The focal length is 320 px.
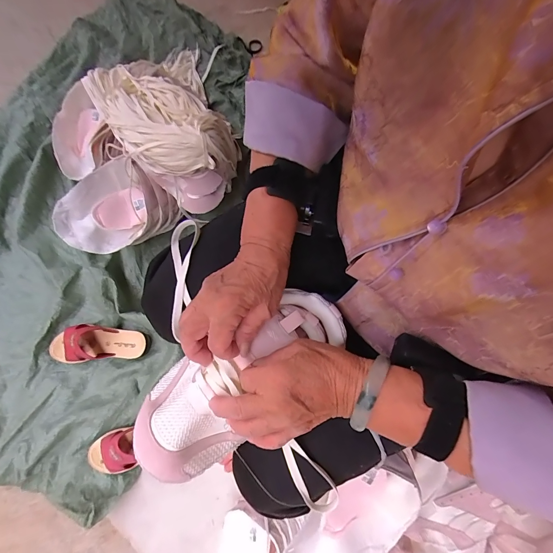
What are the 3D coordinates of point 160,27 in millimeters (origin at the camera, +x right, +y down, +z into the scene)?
(-362, -778, 997)

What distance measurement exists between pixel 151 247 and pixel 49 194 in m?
0.327

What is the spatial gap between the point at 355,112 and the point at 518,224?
14.9cm

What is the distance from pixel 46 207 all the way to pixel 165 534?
84.6cm

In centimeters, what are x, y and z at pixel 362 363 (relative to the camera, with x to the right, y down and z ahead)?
(7.3, 7.4, 27.1)

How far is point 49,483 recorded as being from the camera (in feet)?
2.245

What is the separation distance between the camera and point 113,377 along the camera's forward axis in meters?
0.755

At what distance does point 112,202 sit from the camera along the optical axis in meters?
0.717

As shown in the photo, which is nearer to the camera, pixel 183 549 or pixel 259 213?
pixel 259 213

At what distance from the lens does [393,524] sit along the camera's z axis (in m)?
0.486

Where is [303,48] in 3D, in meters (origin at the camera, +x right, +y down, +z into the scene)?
(0.023, -0.192, 0.269)

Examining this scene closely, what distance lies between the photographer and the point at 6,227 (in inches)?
33.59

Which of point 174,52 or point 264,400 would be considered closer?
point 264,400

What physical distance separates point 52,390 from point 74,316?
0.174 m

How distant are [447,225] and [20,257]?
999 millimetres

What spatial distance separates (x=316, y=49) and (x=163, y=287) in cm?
28.1

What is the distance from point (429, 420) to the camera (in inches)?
9.35

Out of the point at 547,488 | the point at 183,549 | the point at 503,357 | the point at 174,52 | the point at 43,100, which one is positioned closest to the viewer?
the point at 547,488

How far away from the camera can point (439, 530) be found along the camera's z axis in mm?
549

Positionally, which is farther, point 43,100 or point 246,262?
point 43,100

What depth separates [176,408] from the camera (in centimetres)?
31.1

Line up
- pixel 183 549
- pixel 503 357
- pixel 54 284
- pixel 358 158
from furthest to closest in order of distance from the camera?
pixel 54 284
pixel 183 549
pixel 358 158
pixel 503 357

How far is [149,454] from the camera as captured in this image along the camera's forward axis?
299mm
